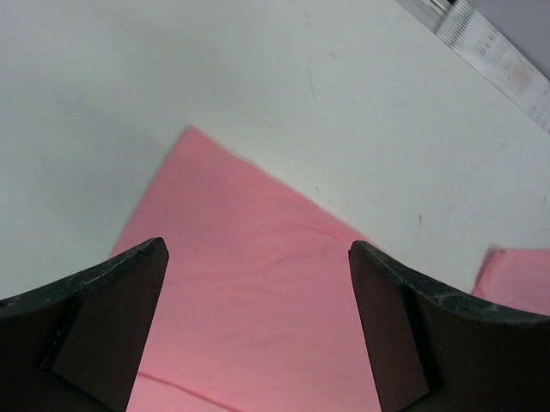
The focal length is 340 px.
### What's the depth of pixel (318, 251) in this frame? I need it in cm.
34.6 cm

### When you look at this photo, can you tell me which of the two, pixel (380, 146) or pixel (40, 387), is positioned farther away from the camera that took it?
pixel (380, 146)

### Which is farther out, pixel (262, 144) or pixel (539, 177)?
pixel (539, 177)

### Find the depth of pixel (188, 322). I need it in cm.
32.6 cm

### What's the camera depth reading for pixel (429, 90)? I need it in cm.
35.1 cm

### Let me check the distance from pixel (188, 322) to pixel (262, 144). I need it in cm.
18.5 cm

